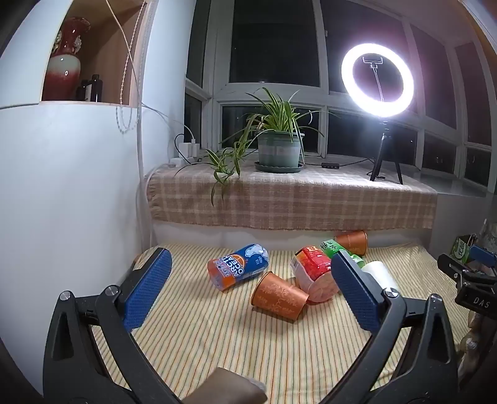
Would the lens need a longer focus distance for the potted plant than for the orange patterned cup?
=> Yes.
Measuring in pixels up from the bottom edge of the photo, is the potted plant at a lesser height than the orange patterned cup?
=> No.
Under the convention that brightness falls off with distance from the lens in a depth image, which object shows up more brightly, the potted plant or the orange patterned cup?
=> The orange patterned cup.
